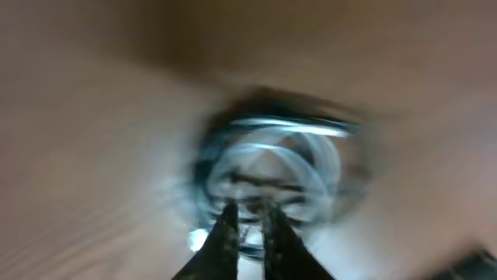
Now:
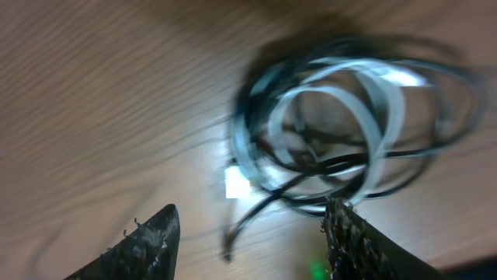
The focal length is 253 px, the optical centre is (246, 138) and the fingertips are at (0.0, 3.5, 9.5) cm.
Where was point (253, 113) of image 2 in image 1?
[209, 176]
